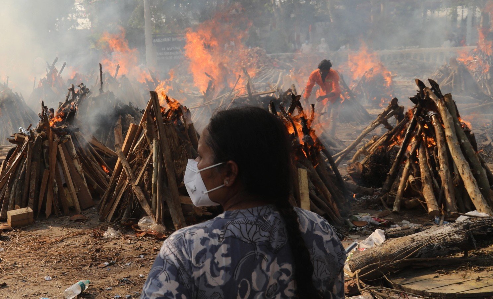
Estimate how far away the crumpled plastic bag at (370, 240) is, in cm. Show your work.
Opposite edges: (360, 248), (383, 230)
True size: about 30.9 cm
Apparent size = sqrt((383 - 360)^2 + (248 - 230)^2) = 29 px
Focal length: about 430 px
Depth = focal length * true size / apparent size = 430 * 30.9 / 29 = 458.2 cm
